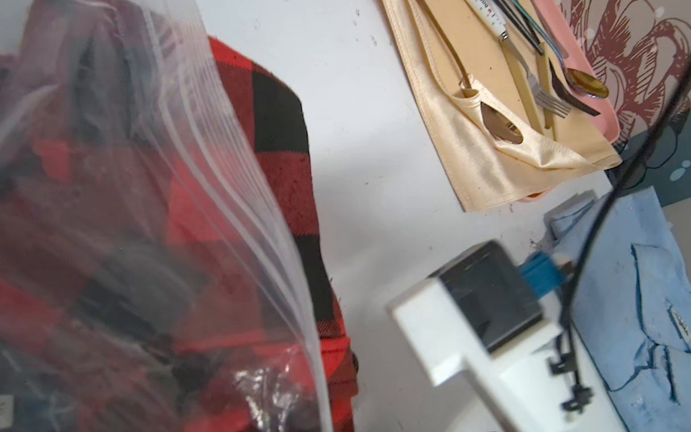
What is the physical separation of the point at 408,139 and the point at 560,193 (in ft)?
0.63

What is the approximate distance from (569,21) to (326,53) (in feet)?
1.23

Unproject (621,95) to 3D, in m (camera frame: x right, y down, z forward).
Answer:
(0.327, -0.131, 0.483)

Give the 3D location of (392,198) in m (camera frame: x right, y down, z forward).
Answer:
(0.033, -0.011, 0.273)

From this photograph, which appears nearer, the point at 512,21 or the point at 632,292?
the point at 632,292

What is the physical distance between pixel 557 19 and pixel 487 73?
18.9cm

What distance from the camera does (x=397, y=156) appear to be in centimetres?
29.0

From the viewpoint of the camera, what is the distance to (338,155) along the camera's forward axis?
0.855 ft

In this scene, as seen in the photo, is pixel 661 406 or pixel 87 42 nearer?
pixel 87 42

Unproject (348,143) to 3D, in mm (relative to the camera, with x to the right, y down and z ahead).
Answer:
(1, -45, 269)

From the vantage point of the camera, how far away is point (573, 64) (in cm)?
48.5

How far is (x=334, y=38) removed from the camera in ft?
0.97

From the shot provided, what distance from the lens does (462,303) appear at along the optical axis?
0.13m

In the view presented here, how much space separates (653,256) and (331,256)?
0.37m

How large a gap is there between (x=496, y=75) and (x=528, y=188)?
0.12 m

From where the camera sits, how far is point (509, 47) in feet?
1.33

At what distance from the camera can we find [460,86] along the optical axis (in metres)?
0.35

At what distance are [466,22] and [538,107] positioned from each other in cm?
10.8

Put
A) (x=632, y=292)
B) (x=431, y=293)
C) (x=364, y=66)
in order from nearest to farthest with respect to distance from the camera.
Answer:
(x=431, y=293) → (x=364, y=66) → (x=632, y=292)

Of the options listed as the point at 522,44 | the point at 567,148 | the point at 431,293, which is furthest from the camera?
the point at 522,44

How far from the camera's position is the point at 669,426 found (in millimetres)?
318

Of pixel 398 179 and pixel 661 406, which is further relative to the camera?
pixel 661 406

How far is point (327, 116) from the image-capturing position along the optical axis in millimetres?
267
